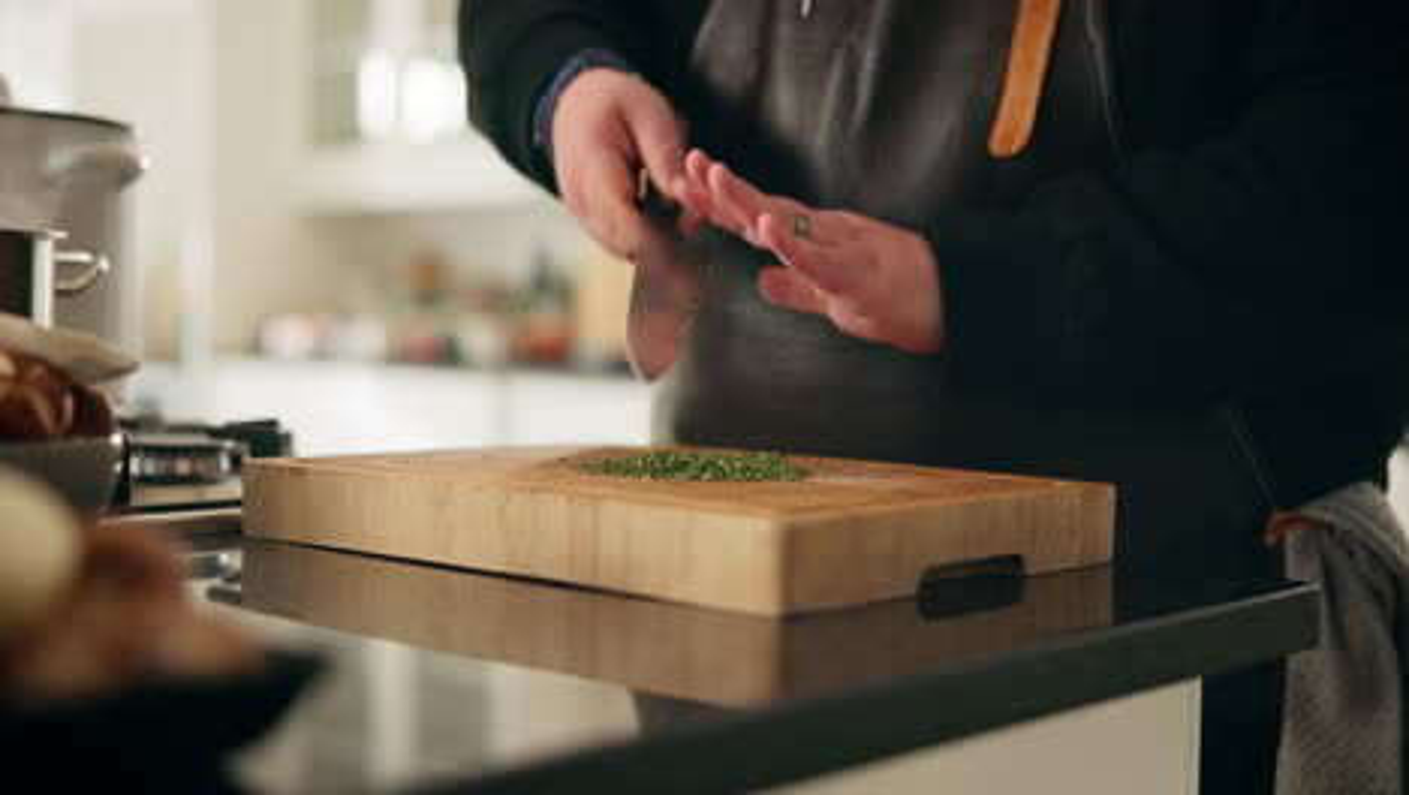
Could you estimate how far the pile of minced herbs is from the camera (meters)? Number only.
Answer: 1.1
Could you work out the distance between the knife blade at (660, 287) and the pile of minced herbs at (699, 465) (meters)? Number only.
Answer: 0.2
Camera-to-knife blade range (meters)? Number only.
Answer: 1.3
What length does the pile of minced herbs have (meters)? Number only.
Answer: 0.1
